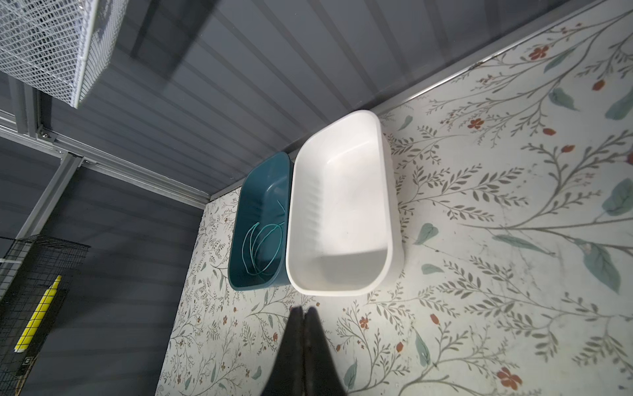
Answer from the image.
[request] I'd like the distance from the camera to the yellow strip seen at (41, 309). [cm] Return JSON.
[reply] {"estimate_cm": 42.6}
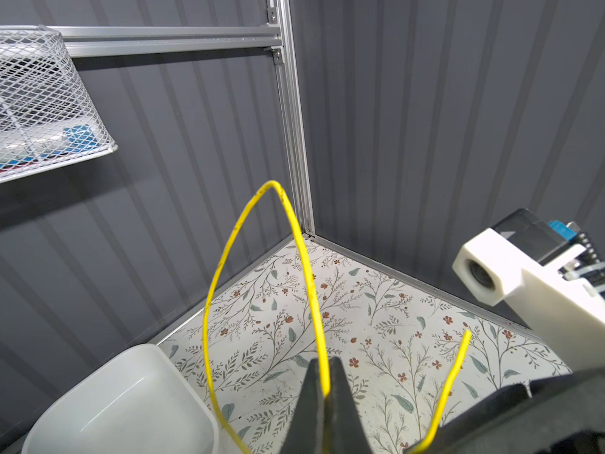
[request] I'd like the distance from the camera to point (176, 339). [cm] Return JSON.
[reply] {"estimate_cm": 51.6}
